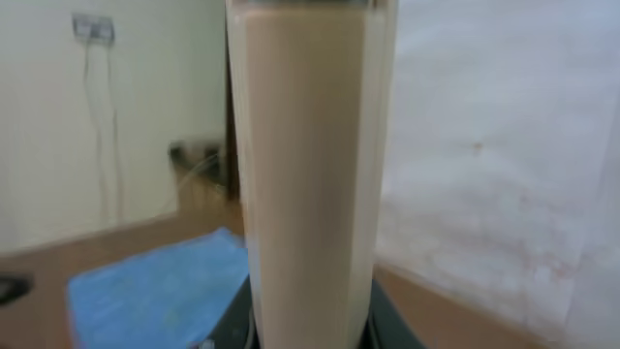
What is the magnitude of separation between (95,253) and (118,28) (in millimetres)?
1472

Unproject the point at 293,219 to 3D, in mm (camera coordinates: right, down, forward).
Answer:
(-3, 9, 65)

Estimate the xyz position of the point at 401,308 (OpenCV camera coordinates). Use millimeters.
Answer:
(149, 211, 504)

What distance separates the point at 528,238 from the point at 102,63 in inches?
76.64

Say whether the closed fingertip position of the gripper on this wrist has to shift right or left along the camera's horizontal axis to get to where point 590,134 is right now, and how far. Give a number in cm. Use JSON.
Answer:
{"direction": "right", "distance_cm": 33.8}

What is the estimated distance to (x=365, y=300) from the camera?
75 mm

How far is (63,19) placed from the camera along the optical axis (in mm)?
1508

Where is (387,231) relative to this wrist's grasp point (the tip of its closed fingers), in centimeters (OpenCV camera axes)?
(15.4, 7.3, 52.5)

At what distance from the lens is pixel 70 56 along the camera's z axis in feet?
5.053

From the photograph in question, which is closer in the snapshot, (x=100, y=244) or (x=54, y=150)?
(x=100, y=244)

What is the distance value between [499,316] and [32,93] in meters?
1.947

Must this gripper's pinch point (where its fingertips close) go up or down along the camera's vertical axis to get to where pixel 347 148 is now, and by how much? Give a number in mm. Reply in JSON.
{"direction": "up", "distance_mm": 40}

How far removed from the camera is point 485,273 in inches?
19.11

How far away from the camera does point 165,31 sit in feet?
5.965

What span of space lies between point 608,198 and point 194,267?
0.646m

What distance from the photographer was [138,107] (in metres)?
1.778

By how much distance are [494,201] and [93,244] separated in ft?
2.664

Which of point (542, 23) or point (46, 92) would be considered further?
point (46, 92)

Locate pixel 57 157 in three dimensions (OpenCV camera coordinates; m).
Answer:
(-1.242, -0.093, 1.558)

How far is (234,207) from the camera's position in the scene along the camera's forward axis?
3.095 ft

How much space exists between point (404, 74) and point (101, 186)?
1.753 metres

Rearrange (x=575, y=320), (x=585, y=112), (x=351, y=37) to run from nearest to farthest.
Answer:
(x=351, y=37), (x=585, y=112), (x=575, y=320)

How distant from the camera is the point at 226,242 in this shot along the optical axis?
28.35 inches

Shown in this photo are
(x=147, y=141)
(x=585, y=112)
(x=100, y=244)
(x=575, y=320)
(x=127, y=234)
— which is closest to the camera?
(x=585, y=112)

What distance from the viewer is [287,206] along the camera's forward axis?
64mm

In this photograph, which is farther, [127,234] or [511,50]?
[127,234]

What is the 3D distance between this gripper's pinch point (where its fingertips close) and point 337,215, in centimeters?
4.3
